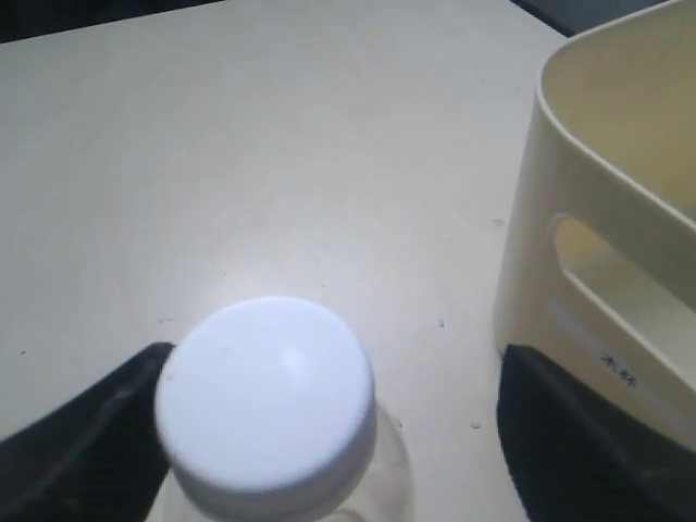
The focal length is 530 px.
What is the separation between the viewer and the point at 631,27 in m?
0.218

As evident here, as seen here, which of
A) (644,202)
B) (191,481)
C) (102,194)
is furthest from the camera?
(102,194)

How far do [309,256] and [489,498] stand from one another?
161 mm

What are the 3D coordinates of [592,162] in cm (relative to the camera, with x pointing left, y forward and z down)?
(-7.4, 16.1, -2.3)

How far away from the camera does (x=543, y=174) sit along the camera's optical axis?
18.7 cm

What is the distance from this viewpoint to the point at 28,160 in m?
0.398

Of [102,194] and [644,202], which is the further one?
[102,194]

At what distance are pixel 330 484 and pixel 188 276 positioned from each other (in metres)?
0.250

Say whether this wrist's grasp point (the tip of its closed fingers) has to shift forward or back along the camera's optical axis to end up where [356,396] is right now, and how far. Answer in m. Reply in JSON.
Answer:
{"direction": "back", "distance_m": 0.033}

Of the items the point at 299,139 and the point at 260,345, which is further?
the point at 299,139

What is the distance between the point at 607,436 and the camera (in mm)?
81

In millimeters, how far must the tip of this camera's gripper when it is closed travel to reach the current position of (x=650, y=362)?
115

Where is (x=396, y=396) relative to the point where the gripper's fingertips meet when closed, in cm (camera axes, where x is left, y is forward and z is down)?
(-2.5, 13.9, 4.4)

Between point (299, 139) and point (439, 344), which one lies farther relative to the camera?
point (299, 139)

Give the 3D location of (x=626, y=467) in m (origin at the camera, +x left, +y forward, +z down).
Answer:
(-0.038, 0.073, 0.031)

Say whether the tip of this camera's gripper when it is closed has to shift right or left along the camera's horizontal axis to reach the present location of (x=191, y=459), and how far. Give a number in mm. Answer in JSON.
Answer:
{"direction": "left", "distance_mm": 22}

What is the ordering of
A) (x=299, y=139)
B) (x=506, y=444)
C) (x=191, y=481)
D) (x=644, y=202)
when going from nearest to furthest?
(x=191, y=481) → (x=506, y=444) → (x=644, y=202) → (x=299, y=139)

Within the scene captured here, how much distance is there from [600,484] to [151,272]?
28.8cm

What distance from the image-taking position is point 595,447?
0.258 feet

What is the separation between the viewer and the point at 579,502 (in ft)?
0.252

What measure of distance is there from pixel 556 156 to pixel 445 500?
0.484ft

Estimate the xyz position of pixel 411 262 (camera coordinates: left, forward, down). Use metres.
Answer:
(-0.039, 0.318, 0.014)

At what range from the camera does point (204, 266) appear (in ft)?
1.050

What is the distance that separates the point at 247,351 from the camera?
0.093 metres

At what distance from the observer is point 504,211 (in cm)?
34.6

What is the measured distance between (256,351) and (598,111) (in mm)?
208

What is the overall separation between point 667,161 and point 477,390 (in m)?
0.173
